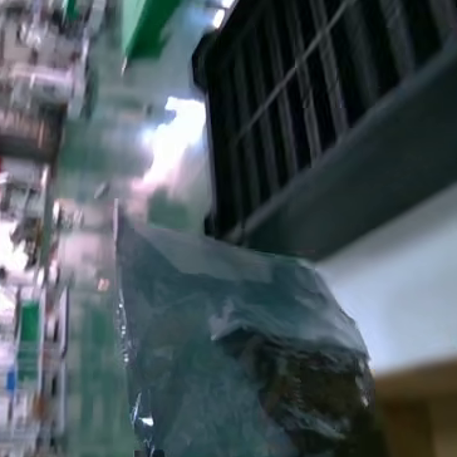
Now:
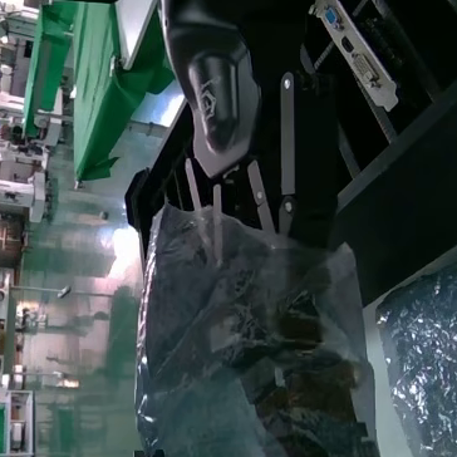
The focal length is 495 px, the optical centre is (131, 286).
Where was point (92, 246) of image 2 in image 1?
[132, 144]
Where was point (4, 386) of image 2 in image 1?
[39, 282]
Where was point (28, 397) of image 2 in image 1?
[62, 294]
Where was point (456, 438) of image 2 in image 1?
out of view
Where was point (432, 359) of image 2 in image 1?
out of view
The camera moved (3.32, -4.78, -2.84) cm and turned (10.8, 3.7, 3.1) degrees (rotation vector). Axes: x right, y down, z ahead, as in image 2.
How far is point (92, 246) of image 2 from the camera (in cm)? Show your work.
Same point in image 1: (132, 144)
Lens distortion: small
Corrected for the turn = (132, 144) rotated by (-10.8, -3.7, -3.1) degrees = (95, 242)
Parallax in y = 242 − 246 = -4 px, too small to triangulate
Depth by eye ≈ 454.1 cm
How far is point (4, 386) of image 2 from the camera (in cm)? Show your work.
Same point in image 1: (39, 282)
Lens distortion: small
Corrected for the turn = (39, 282) rotated by (-10.8, -3.7, -3.1) degrees = (6, 383)
Parallax in y = 383 − 386 = -3 px, too small to triangulate
Depth by eye ≈ 661.2 cm
